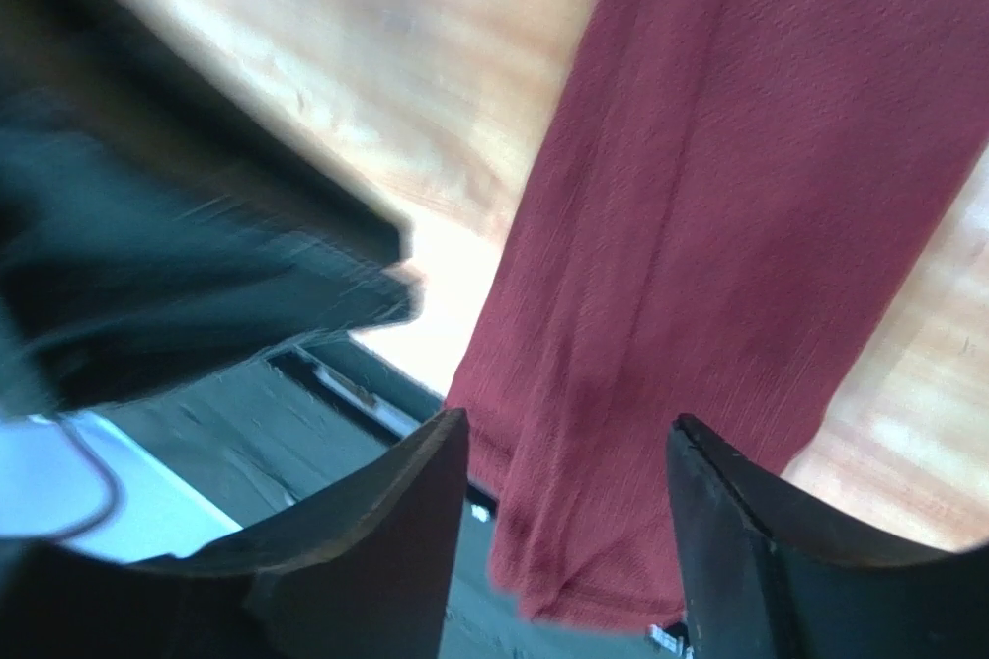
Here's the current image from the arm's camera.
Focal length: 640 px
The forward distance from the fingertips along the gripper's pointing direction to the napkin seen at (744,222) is 4.6 centimeters.
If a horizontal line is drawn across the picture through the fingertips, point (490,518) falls below it.
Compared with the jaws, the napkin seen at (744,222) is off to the right.
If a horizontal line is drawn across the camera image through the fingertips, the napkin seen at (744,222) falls above it.
